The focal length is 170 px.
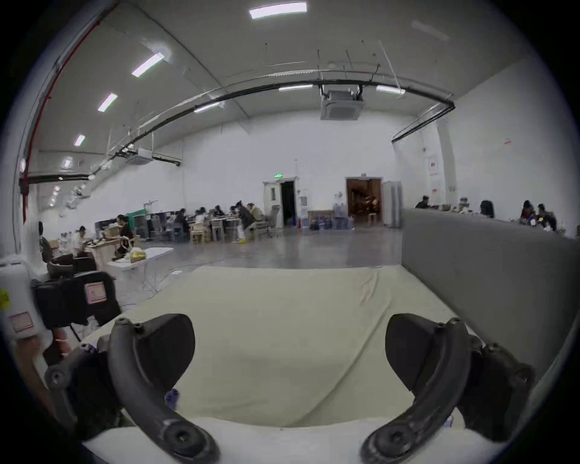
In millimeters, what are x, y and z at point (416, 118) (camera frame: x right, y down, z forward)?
(6159, -5553, 5640)

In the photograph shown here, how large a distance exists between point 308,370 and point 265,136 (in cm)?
805.2

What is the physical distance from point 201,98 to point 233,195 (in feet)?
14.712

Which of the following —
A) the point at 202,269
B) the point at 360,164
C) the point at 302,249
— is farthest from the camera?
the point at 360,164

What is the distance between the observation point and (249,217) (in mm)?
5035

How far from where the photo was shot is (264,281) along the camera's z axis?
4.218ft

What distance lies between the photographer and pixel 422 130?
5.572 meters

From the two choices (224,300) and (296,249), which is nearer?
(224,300)

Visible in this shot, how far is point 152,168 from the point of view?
7.834 meters

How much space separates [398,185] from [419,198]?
1947 millimetres

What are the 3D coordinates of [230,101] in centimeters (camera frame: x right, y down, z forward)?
(-223.0, -486.1, 493.3)

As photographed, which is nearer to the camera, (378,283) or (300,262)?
(378,283)

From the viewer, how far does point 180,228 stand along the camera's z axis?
5332 mm

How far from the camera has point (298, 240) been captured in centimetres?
506.5

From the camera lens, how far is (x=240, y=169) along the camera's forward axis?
7266mm

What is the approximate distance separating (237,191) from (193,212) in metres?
2.762

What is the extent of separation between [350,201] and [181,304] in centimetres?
736.3

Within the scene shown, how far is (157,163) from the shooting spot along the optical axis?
7730mm

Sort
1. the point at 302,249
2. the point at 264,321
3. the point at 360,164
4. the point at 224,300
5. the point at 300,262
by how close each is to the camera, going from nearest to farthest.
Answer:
1. the point at 264,321
2. the point at 224,300
3. the point at 300,262
4. the point at 302,249
5. the point at 360,164

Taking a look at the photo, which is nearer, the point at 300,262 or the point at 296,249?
the point at 300,262

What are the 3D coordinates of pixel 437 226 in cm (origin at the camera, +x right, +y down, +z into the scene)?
(88.2, -3.5, 78.1)

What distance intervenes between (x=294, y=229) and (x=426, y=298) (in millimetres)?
6316

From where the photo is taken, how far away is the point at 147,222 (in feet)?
20.751
